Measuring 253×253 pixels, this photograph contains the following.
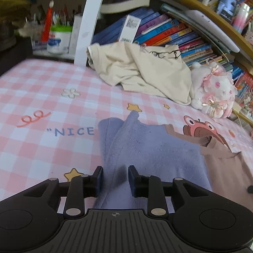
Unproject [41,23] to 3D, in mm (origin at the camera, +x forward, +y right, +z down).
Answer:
(402, -331, -426)

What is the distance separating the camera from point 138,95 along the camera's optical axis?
0.370m

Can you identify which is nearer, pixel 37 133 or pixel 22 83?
pixel 37 133

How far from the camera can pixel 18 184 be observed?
0.129 m

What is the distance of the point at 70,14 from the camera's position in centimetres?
43.4

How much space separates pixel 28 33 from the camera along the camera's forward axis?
0.356 metres

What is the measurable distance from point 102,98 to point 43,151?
6.92 inches

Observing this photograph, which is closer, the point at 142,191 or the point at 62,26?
the point at 142,191

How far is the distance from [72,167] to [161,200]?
0.460 feet

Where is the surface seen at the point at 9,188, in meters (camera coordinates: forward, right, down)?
(0.120, -0.140, 0.073)

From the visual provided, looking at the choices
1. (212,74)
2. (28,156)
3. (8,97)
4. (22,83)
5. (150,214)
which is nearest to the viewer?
(150,214)

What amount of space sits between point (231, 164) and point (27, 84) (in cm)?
49.0

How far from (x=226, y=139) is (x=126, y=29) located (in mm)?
451

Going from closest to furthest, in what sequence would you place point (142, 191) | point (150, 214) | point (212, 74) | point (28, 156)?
1. point (150, 214)
2. point (142, 191)
3. point (28, 156)
4. point (212, 74)

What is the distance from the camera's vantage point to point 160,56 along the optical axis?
42.1 cm

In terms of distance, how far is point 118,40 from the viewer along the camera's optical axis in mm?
369

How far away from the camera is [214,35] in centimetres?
34.4

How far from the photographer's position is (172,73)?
0.409 metres

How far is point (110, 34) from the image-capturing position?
1.315 ft

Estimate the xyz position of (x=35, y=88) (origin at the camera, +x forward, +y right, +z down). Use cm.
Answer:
(26.4, -19.5, -8.6)

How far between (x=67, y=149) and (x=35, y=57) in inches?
15.06

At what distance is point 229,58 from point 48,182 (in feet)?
2.453
